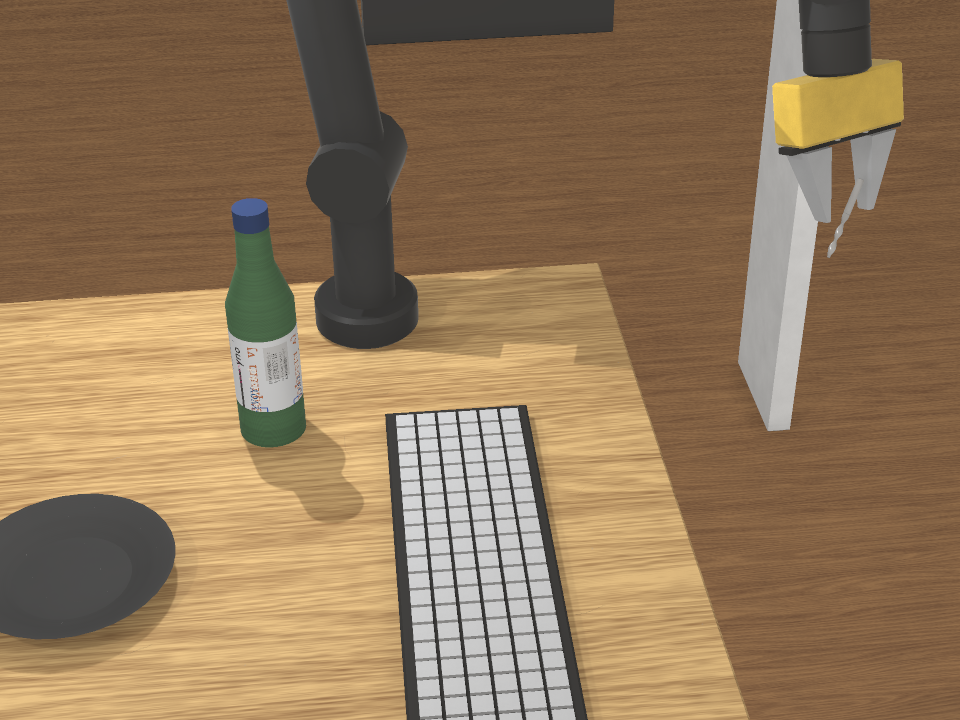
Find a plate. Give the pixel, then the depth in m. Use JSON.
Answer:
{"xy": [79, 564], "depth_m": 1.267}

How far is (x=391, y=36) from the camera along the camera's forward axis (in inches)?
169.74

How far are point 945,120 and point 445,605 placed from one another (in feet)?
10.07

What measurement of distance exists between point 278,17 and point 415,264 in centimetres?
142.7

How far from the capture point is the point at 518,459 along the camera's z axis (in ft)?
4.44

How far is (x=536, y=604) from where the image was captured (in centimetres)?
120.7

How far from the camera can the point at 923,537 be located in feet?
8.68

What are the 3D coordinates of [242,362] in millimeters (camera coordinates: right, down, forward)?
(-206, 2, 1348)

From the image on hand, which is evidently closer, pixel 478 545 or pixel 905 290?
pixel 478 545

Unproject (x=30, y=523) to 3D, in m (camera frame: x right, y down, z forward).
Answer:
(-0.375, 0.136, 1.293)

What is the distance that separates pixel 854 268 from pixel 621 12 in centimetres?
145.8

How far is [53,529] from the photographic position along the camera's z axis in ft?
4.25

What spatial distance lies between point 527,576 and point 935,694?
1342 millimetres

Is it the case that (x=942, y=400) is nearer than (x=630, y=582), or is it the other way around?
(x=630, y=582)

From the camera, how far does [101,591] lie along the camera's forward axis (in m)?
1.24

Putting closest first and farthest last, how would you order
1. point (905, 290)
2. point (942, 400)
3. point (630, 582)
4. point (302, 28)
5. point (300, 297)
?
point (630, 582), point (302, 28), point (300, 297), point (942, 400), point (905, 290)

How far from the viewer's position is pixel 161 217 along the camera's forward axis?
11.664ft

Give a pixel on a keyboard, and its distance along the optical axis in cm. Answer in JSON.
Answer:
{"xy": [477, 570], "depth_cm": 124.3}

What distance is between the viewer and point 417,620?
119.4 centimetres
